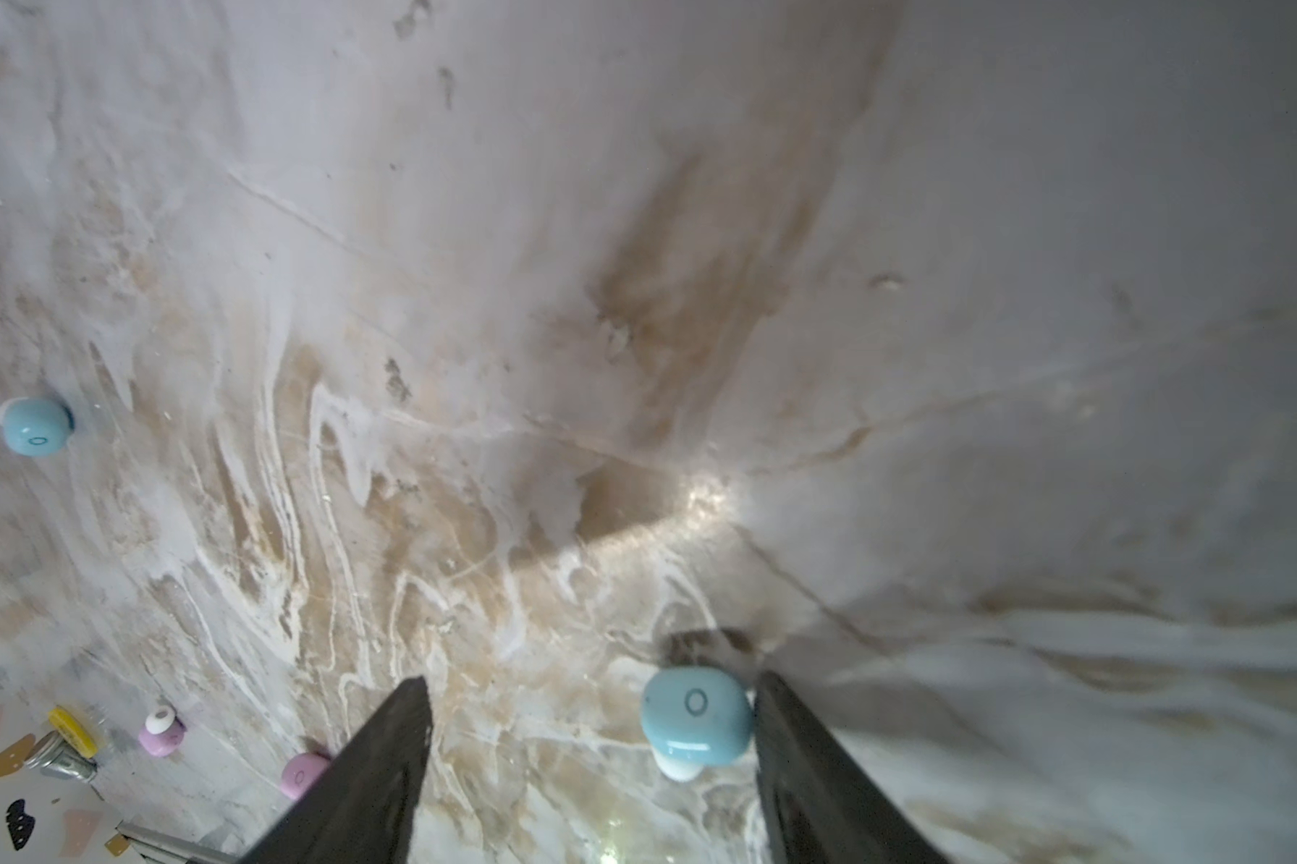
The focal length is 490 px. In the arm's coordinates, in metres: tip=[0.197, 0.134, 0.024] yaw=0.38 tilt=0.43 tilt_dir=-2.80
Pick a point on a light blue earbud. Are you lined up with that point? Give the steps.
Light blue earbud: at (35, 422)
Going straight down, the gripper lands at: (621, 649)
Error right in the image ≈ -0.203 m
Error up in the image ≈ 0.017 m
Image right, in the arm's axes = (cos(yaw), sin(yaw)) = (cos(0.38), sin(0.38)) = (0.929, 0.371)
Image up, in the arm's axes = (-sin(yaw), cos(yaw)) = (-0.371, 0.929)
Move = error right · image right + error up · image up = -0.203 · (0.929, 0.371) + 0.017 · (-0.371, 0.929) = (-0.195, -0.060) m
New position = tip + move = (0.197, 0.134) + (-0.195, -0.060) = (0.002, 0.074) m
Length of the move = √((-0.195)² + (-0.060)²) = 0.204 m
Lined up (within 0.02 m)? 0.204 ≥ 0.02, so no
